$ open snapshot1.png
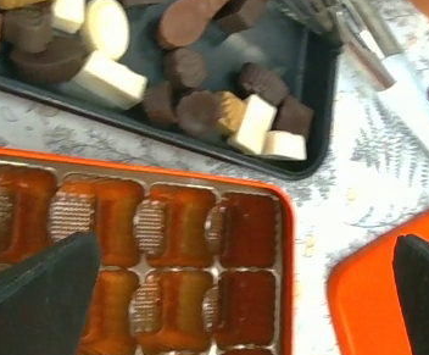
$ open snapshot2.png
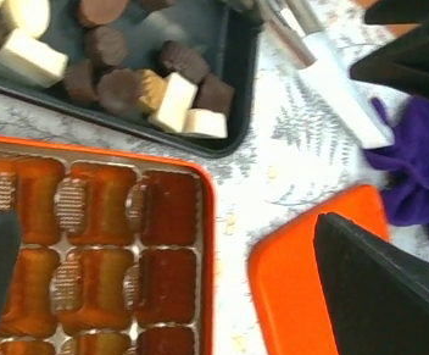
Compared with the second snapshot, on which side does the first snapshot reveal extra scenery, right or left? left
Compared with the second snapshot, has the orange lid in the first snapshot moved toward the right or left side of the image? right
